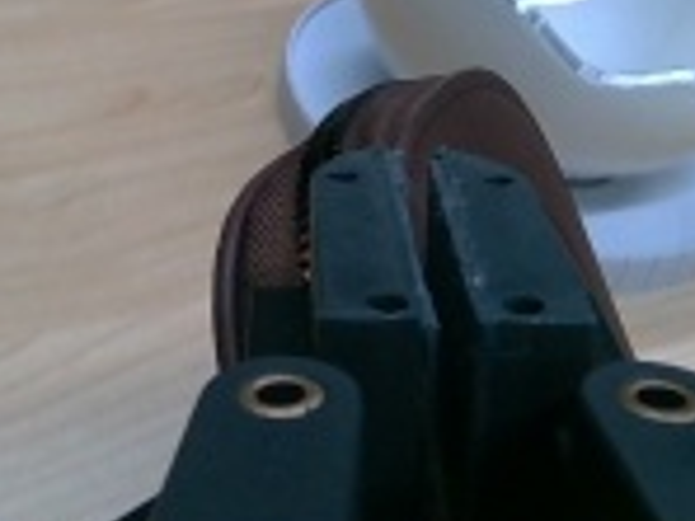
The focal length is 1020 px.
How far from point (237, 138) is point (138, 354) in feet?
0.318

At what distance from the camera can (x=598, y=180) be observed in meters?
0.325

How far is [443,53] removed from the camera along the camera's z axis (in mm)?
276

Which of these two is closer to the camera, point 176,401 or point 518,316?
point 518,316

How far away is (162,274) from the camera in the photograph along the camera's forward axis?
0.910 feet

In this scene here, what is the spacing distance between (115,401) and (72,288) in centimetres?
3.9

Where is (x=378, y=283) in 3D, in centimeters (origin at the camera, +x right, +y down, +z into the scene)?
(0.2, 0.2, 8.4)

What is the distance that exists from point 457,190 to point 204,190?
213mm

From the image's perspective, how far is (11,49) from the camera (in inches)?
13.39

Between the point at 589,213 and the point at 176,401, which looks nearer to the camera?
the point at 176,401

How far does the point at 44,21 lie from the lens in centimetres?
35.7

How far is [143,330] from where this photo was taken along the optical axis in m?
0.262

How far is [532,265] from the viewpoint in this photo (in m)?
0.087

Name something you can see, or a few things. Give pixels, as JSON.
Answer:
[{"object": "pouch", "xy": [382, 119]}]

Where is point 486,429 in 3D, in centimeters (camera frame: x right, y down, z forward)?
(1.1, 1.3, 8.1)

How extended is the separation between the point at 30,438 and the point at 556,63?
0.157m

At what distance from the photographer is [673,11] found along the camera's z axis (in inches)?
13.75

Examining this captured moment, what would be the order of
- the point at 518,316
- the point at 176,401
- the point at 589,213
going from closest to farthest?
the point at 518,316 < the point at 176,401 < the point at 589,213
